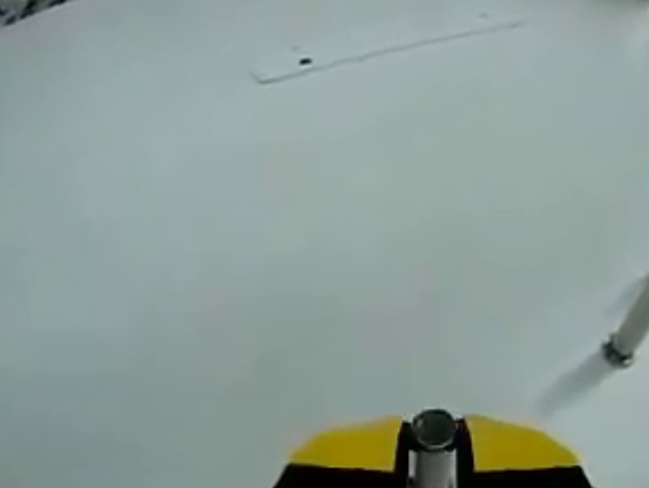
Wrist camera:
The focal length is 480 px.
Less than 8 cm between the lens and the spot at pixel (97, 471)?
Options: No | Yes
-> No
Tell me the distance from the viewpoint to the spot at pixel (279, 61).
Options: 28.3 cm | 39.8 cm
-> 39.8 cm
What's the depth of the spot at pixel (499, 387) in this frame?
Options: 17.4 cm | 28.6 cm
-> 17.4 cm
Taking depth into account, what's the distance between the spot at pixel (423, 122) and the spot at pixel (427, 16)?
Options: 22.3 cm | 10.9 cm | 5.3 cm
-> 22.3 cm
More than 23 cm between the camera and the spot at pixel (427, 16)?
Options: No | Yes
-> Yes
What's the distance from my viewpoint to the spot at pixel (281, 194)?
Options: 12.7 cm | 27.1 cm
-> 27.1 cm
